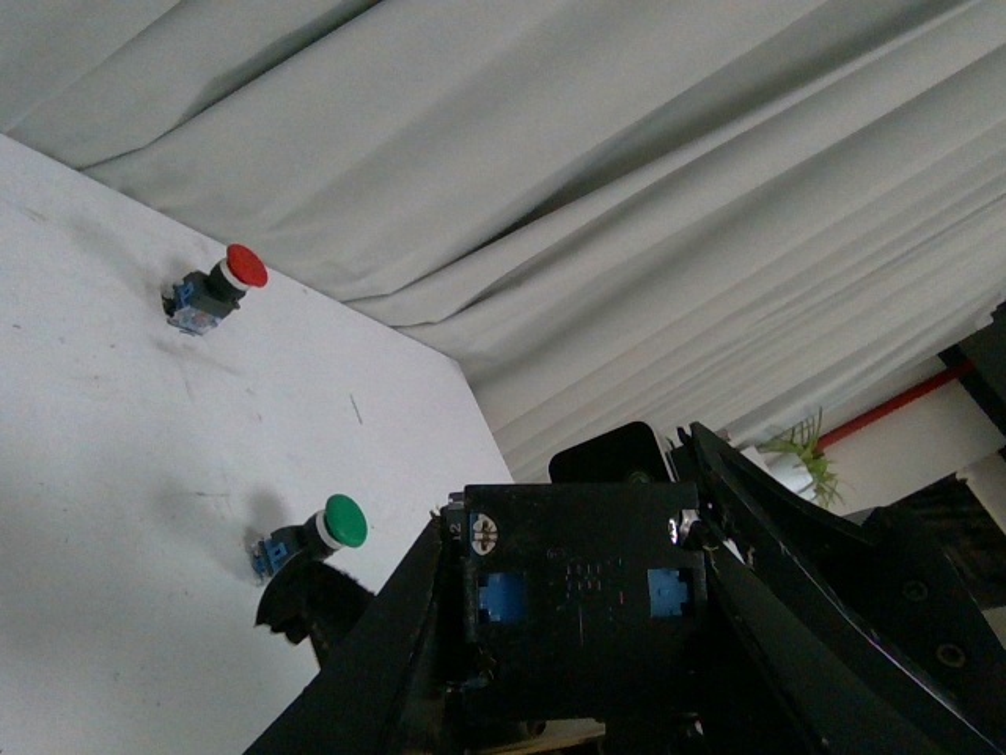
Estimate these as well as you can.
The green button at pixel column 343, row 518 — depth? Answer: Approx. 42.3cm
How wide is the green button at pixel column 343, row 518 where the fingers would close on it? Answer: Approx. 3.8cm
